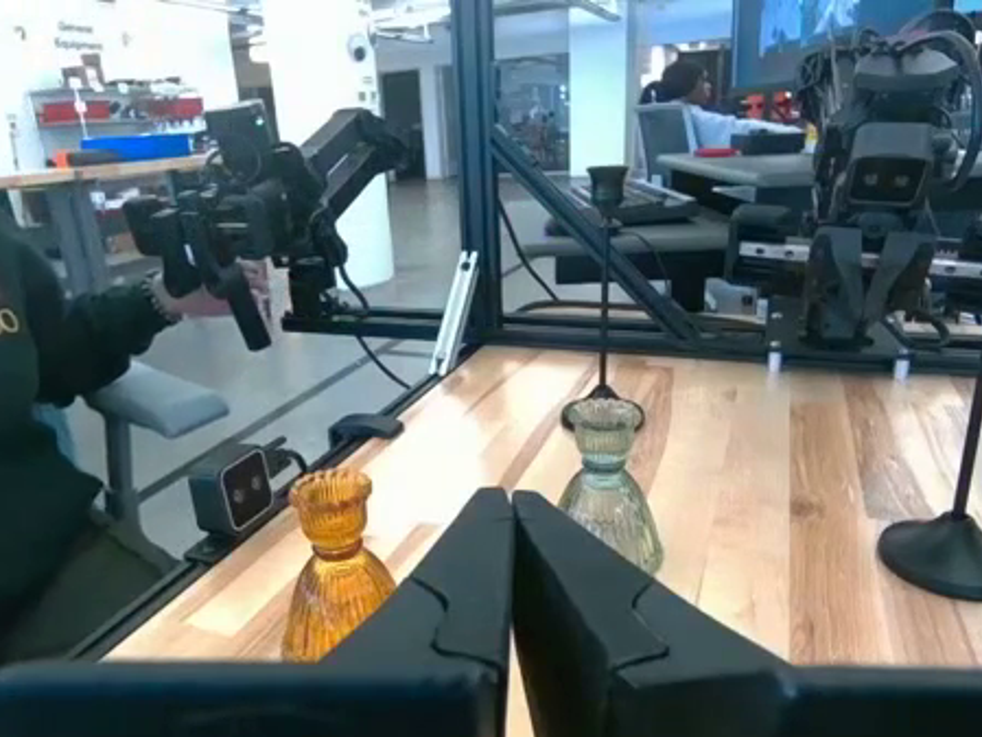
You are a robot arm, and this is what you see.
the amber holder at <337, 574> lateral offset from the fingertips: 0.061 meters to the left
the amber holder at <337, 574> forward separation from fingertips along the gripper's pointing direction: 0.188 meters
in-hand camera vertical offset from the tool axis to the amber holder at <337, 574>: 0.138 meters down
